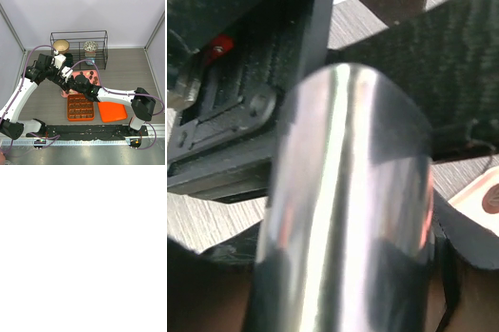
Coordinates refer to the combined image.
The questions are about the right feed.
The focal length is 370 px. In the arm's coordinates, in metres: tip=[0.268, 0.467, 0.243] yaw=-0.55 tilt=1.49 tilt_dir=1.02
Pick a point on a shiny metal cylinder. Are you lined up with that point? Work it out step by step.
Shiny metal cylinder: pixel (335, 219)
Spot straight below the gripper: (372, 304)
Offset right in the picture: about -0.004 m
Offset up in the picture: about -0.052 m, ignoring height (the point only appears above the landing spot because of the viewpoint)
Picture right, in the arm's axes = (cos(yaw), sin(yaw)) = (cos(-0.55), sin(-0.55)) = (0.853, -0.523)
Picture up, in the arm's axes = (-sin(yaw), cos(yaw)) = (0.523, 0.853)
Move = offset right * picture right + offset up * picture up = -0.004 * (0.853, -0.523) + (-0.052) * (0.523, 0.853) = (-0.031, -0.042) m
Target = tip + move = (0.268, 0.467) + (-0.031, -0.042) = (0.237, 0.425) m
Distance to move = sqrt((-0.031)^2 + (-0.042)^2) = 0.052 m
Lined up (within 0.02 m)? 0.052 >= 0.02, so no
